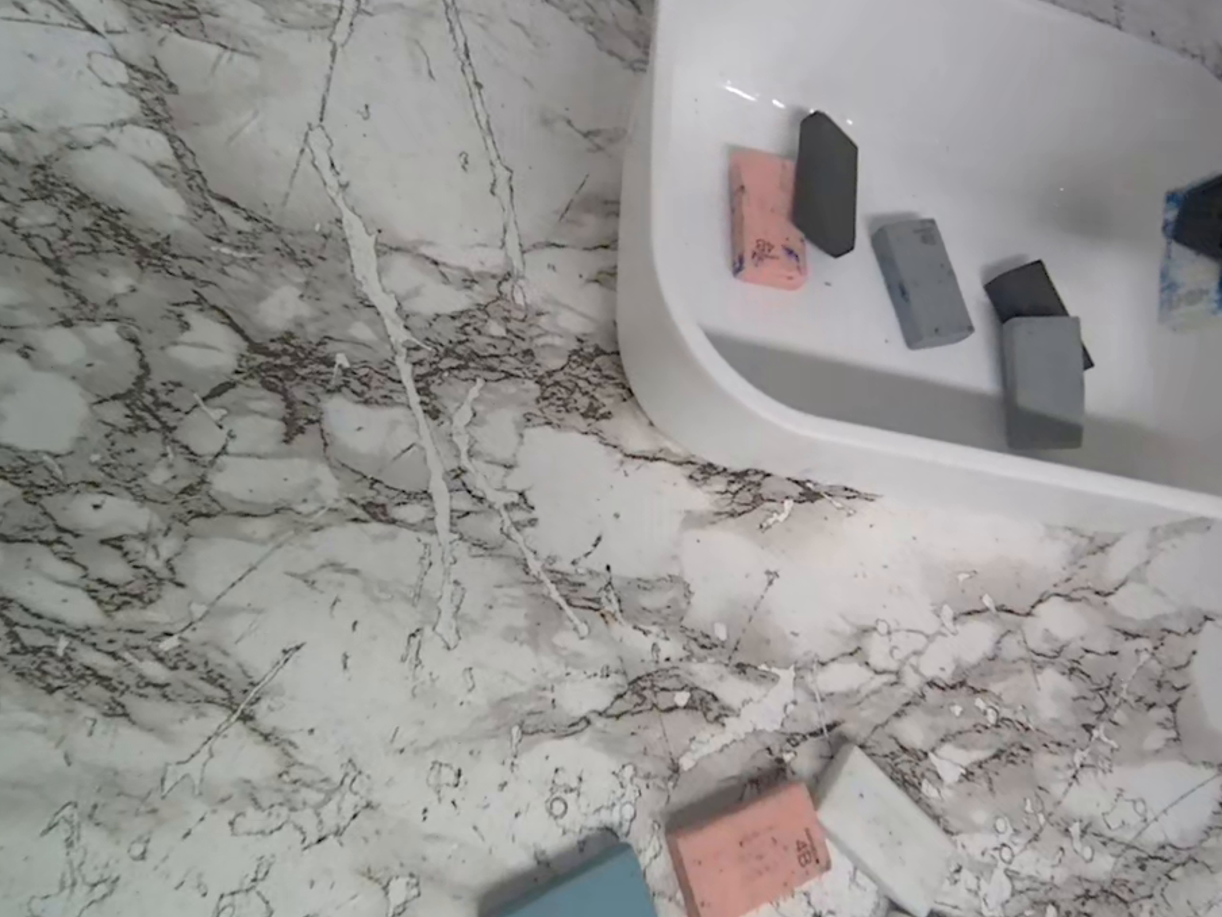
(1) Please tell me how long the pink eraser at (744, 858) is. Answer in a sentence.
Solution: Measured end to end, the pink eraser at (744, 858) is approximately 44 millimetres.
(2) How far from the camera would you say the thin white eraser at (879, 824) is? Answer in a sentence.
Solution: The camera sees the thin white eraser at (879, 824) at a depth of 266 millimetres.
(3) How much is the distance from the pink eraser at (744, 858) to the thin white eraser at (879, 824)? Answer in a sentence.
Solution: Taking depth into account, the pink eraser at (744, 858) and the thin white eraser at (879, 824) are 45 millimetres apart.
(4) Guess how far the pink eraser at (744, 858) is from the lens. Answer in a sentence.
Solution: The pink eraser at (744, 858) appears at a camera distance of 250 millimetres.
